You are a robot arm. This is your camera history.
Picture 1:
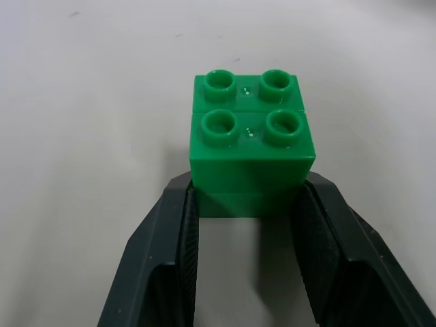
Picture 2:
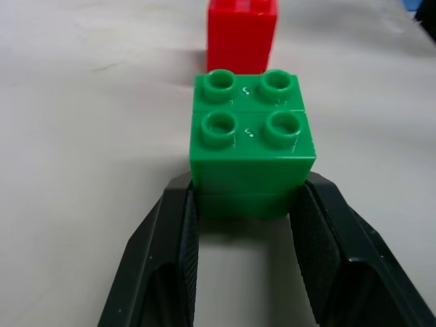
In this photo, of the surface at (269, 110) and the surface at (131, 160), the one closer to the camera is the surface at (269, 110).
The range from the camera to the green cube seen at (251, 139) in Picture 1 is 2.9in.
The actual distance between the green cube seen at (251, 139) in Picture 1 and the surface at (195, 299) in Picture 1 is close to 2.0in.
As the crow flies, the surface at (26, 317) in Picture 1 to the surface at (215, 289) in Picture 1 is 2.2in.
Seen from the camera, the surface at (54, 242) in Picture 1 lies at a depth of 3.6in.
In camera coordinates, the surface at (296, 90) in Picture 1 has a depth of 3.4in.
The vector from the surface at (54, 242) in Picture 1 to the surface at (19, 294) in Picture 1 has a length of 0.7in.
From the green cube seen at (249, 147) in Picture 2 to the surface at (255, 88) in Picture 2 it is 1.0in.
